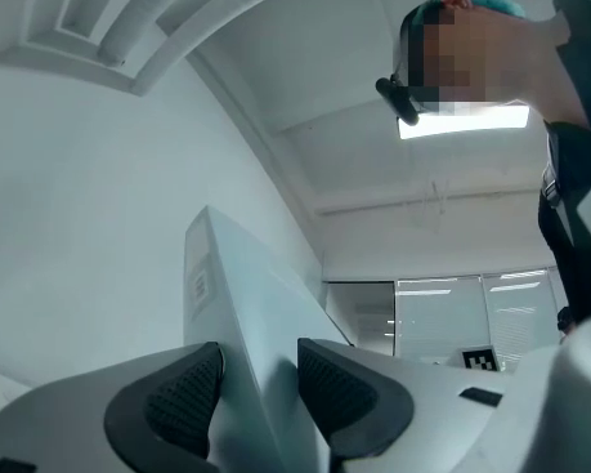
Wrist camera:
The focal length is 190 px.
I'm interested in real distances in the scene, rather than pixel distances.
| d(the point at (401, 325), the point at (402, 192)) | 158 centimetres |
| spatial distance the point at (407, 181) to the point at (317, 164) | 111 centimetres |
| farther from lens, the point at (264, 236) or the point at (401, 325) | the point at (401, 325) |
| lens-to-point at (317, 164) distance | 228 centimetres |
